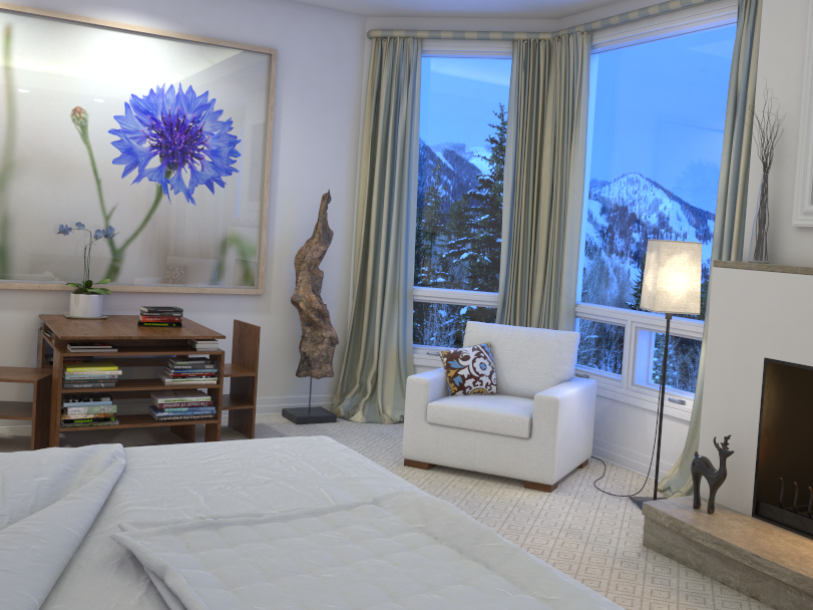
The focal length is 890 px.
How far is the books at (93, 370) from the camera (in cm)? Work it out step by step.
Endpoints: (64, 371), (121, 370)
Physical size ≈ 26.4 cm
Size in the image = sqrt((121 - 64)^2 + (371 - 370)^2) = 57 px
Depth = focal length * physical size / size in the image = 890 * 26.4 / 57 = 412.2 cm
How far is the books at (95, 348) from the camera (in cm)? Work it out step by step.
Endpoints: (66, 348), (117, 349)
Physical size ≈ 23.7 cm
Size in the image = sqrt((117 - 66)^2 + (349 - 348)^2) = 51 px
Depth = focal length * physical size / size in the image = 890 * 23.7 / 51 = 413.6 cm
